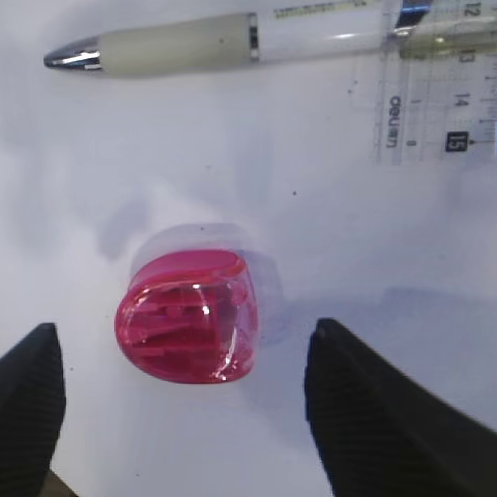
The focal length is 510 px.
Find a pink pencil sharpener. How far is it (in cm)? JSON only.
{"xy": [191, 315], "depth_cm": 14.3}
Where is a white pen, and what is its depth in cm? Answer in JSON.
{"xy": [216, 41], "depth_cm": 12.7}
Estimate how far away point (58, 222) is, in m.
0.157
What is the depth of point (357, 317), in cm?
15.5
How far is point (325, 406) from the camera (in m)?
0.106
